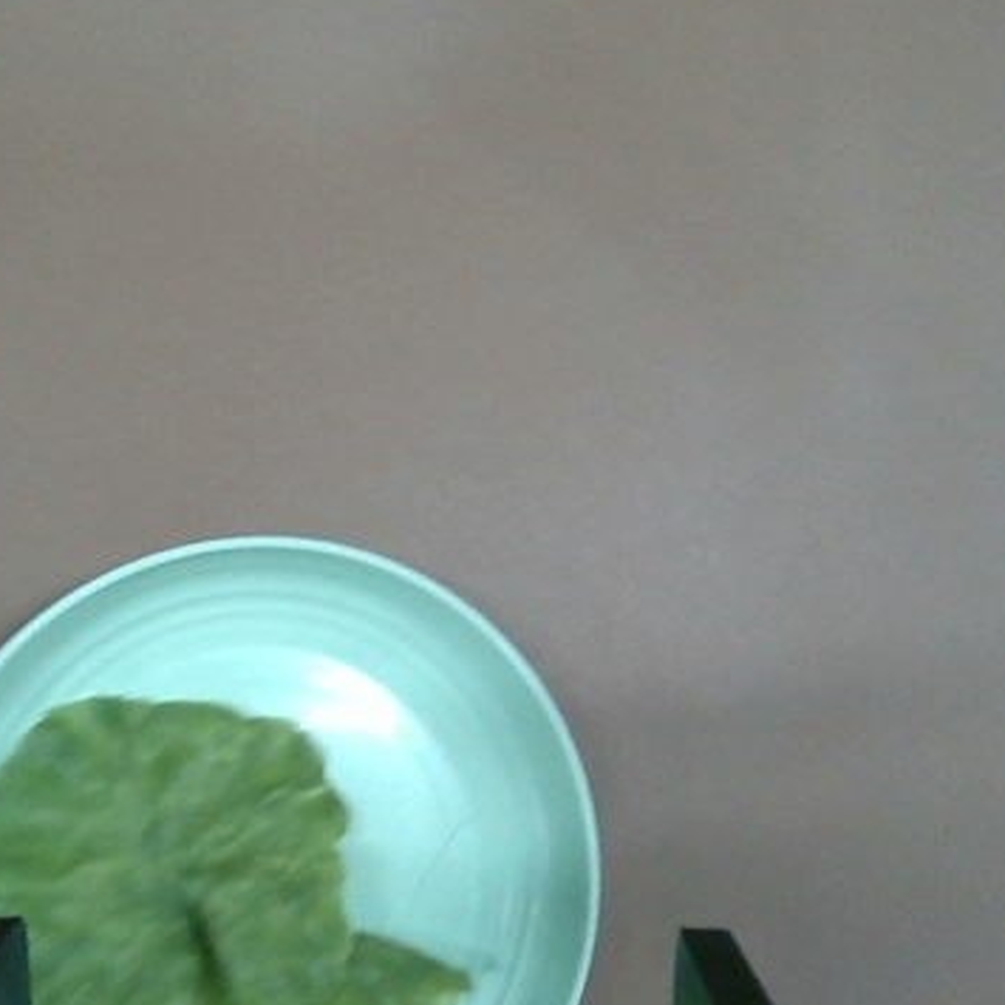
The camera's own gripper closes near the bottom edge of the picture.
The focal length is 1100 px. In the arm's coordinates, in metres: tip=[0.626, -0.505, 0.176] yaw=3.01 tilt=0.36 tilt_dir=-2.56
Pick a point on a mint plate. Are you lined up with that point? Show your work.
Mint plate: at (496, 723)
Where the gripper would land: (240, 861)
Offset right in the image ~ 0.077 m
Offset up in the image ~ 0.037 m
Image right, in the arm's axes = (cos(yaw), sin(yaw)) = (cos(3.01), sin(3.01)) = (-0.991, 0.131)
Image up, in the arm's axes = (-sin(yaw), cos(yaw)) = (-0.131, -0.991)
Move = offset right * image right + offset up * image up = 0.077 * (-0.991, 0.131) + 0.037 * (-0.131, -0.991) = (-0.081, -0.027) m
New position = tip + move = (0.626, -0.505) + (-0.081, -0.027) = (0.545, -0.532) m
Distance to move = sqrt((-0.081)**2 + (-0.027)**2) = 0.085 m
Lined up (within 0.02 m)? 0.085 >= 0.02, so no
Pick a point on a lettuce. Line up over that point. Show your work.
Lettuce: at (176, 893)
Where the gripper would land: (240, 861)
Offset right in the image ~ -0.018 m
Offset up in the image ~ -0.008 m
Image right, in the arm's axes = (cos(yaw), sin(yaw)) = (cos(3.01), sin(3.01)) = (-0.991, 0.131)
Image up, in the arm's axes = (-sin(yaw), cos(yaw)) = (-0.131, -0.991)
Move = offset right * image right + offset up * image up = -0.018 * (-0.991, 0.131) + (-0.008) * (-0.131, -0.991) = (0.019, 0.006) m
New position = tip + move = (0.626, -0.505) + (0.019, 0.006) = (0.645, -0.499) m
Distance to move = sqrt(0.019**2 + 0.006**2) = 0.01992 m
Lined up before the move (within 0.02 m)? 0.01992 < 0.02, so yes
